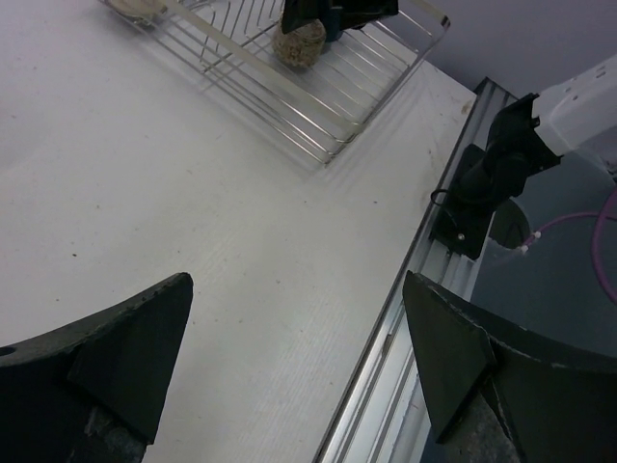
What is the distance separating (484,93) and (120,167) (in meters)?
0.613

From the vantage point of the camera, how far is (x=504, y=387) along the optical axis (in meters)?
0.080

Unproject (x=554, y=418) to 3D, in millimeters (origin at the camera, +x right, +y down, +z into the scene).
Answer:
(42, 32, 65)

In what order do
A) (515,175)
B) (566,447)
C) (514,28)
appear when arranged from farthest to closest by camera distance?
(514,28) > (515,175) > (566,447)

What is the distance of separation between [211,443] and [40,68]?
0.446m

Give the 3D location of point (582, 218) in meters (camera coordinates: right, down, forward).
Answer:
(0.441, -0.026, 0.611)

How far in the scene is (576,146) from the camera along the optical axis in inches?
15.24

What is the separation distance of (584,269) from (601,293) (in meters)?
0.040

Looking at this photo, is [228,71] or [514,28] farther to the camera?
[514,28]

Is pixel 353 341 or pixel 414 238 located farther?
pixel 414 238

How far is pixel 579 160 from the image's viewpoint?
67.9cm

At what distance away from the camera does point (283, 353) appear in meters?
0.371

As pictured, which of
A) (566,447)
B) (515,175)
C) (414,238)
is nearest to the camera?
(566,447)

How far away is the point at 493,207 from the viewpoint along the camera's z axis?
0.501m

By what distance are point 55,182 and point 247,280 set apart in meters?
0.216

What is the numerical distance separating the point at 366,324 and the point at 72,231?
313mm

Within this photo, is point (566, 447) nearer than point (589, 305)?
Yes

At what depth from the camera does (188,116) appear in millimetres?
460

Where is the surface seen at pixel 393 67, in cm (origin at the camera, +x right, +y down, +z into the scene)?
(13.5, -28.4, 63.5)

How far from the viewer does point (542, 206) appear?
58.8 centimetres

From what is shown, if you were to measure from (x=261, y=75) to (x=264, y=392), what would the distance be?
16.27 inches

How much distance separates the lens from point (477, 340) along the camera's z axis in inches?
3.52

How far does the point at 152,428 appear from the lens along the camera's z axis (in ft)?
0.367
